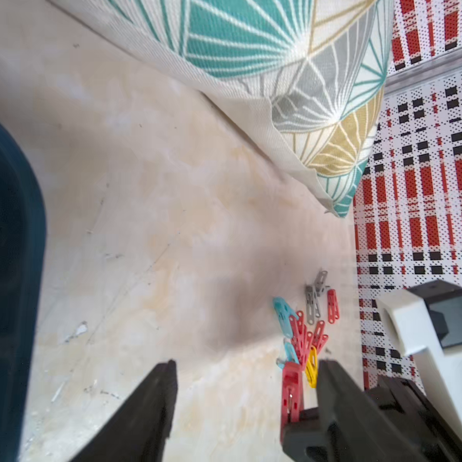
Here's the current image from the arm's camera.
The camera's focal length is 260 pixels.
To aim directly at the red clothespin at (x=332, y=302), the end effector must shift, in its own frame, down.
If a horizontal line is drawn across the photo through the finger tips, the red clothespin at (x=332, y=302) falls above it.
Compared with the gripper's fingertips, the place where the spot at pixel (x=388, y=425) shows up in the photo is lower.
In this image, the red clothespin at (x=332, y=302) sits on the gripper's right.
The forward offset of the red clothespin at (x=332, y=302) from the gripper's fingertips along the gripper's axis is 12.1 in.
